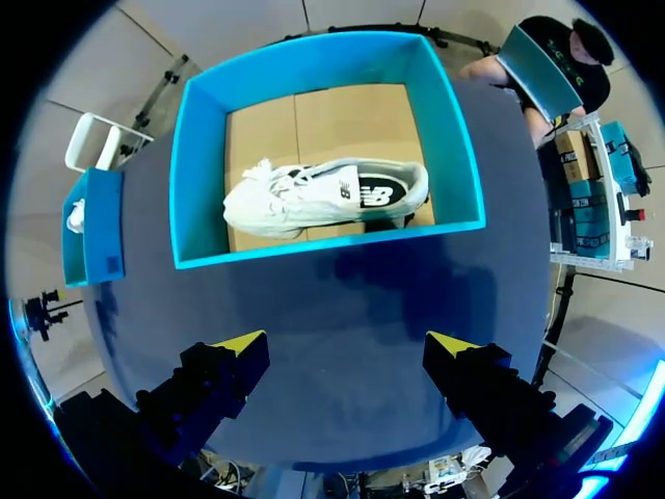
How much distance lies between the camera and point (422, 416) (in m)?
0.375

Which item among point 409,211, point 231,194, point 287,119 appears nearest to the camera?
point 409,211

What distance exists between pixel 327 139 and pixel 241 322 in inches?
14.22

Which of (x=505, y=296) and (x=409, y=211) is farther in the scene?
(x=505, y=296)

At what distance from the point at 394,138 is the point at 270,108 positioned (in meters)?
0.236

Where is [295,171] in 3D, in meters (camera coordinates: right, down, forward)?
(-0.063, -0.104, 0.249)

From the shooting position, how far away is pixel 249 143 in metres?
0.331

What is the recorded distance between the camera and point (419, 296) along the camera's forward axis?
0.352 metres

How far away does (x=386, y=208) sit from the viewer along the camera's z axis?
251mm

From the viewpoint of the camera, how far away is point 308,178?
0.814ft

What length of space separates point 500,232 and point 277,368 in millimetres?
500

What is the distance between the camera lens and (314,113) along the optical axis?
32.6 cm

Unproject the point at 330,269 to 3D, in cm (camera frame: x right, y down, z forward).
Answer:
(-2.5, 2.3, 35.1)

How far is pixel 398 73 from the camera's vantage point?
0.928ft

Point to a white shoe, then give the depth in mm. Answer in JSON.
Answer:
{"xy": [322, 198], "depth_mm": 245}

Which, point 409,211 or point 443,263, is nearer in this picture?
point 409,211

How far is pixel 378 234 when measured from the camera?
0.207 m

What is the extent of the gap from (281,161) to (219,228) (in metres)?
0.153
